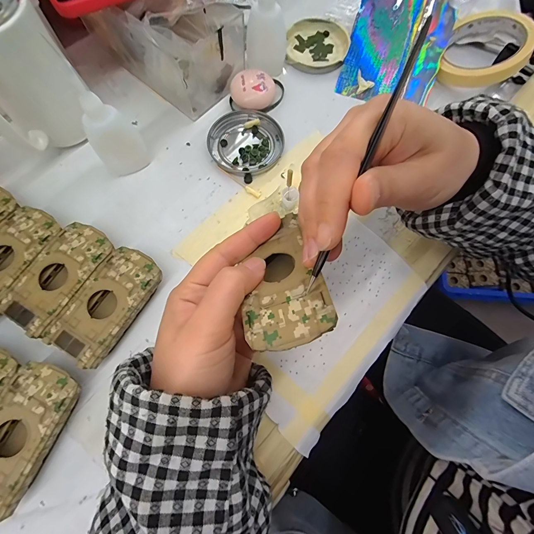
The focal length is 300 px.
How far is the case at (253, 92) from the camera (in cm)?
32.9
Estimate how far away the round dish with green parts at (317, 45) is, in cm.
36.3
